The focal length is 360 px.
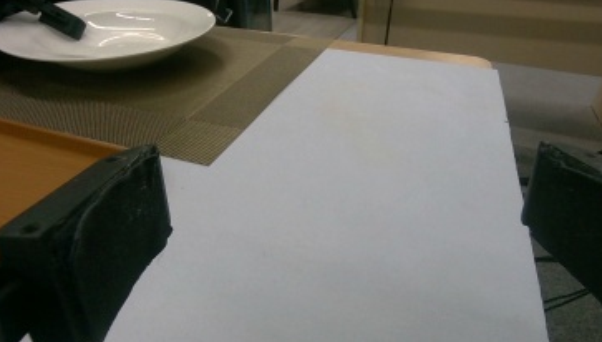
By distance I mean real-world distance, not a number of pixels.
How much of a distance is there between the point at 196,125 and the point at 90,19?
0.279 m

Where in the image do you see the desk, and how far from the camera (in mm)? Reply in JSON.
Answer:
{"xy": [367, 213], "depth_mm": 207}

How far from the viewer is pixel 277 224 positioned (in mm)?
202

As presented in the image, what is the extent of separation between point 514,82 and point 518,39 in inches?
35.79

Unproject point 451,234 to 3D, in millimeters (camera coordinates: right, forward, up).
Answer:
(82, 192, -35)

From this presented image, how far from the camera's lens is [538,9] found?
4.046 feet

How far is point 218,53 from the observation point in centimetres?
42.7

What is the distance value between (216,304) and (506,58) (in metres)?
1.540

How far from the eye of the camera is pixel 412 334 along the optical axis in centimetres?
14.8

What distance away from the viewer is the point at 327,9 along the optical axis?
345.4cm

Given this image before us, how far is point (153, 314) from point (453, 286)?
0.445ft

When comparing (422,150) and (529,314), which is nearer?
(529,314)

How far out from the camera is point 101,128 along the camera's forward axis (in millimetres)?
288

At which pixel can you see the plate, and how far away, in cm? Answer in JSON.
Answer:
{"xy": [110, 27], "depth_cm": 45.3}

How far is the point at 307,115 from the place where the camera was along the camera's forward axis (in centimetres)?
30.3

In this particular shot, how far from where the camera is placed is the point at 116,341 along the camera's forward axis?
15.2cm

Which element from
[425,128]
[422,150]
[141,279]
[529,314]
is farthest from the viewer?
[425,128]

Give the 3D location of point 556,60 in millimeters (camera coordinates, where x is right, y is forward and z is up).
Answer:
(968, 1298, 418)

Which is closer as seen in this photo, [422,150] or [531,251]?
[531,251]
